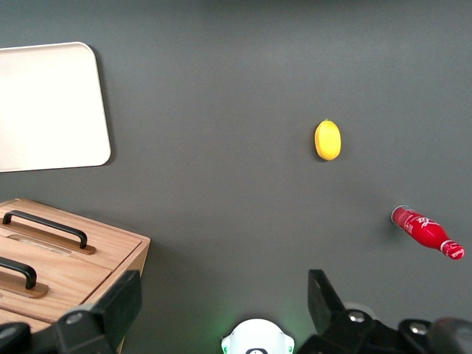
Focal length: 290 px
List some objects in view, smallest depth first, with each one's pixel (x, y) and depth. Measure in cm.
- wooden drawer box: [74, 259], 52.2 cm
- red soda bottle: [428, 232], 53.0 cm
- white tray: [52, 116], 63.0 cm

